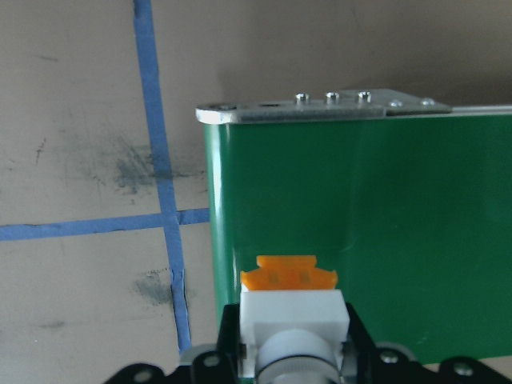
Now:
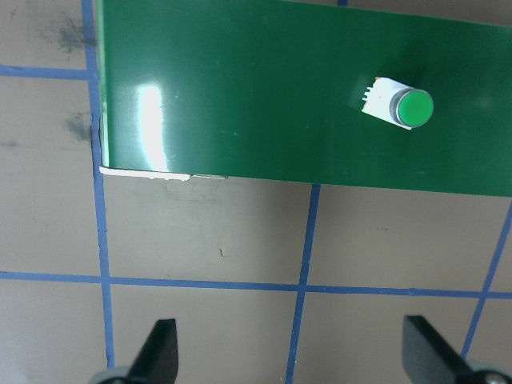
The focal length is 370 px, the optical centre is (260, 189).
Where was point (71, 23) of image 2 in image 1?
[133, 152]
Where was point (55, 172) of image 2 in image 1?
[123, 348]
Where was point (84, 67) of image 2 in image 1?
[157, 210]
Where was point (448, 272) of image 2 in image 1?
out of view
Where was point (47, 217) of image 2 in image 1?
out of view
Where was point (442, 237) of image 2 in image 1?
out of view
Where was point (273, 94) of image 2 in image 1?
[487, 249]
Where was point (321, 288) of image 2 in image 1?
out of view
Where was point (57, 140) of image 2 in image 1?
[123, 309]
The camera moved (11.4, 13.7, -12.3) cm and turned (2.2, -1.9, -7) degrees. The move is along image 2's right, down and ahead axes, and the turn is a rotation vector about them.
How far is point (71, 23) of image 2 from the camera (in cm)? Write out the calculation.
Match in image 1: (133, 152)
Lens distortion: small
Corrected for the turn = (133, 152) rotated by (-2.2, 1.9, 7) degrees = (151, 152)
Disparity in y = 152 - 23 = 129 px
Pixels from centre = 152 - 189 = -37 px
Depth = (focal length * move down - pixels from centre * move ahead) / disparity = (370 * 13.7 - (-37) * (-12.3)) / 129 = (5069 - 455.1) / 129 = 4613.9 / 129 = 35.8 cm
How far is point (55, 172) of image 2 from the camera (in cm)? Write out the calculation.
Match in image 1: (123, 348)
Lens distortion: small
Corrected for the turn = (123, 348) rotated by (-2.2, 1.9, 7) degrees = (115, 346)
Disparity in y = 346 - 172 = 174 px
Pixels from centre = 346 - 189 = 157 px
Depth = (focal length * move down - pixels from centre * move ahead) / disparity = (370 * 13.7 - 157 * (-12.3)) / 174 = (5069 - (-1931.1)) / 174 = 7000.1 / 174 = 40.2 cm
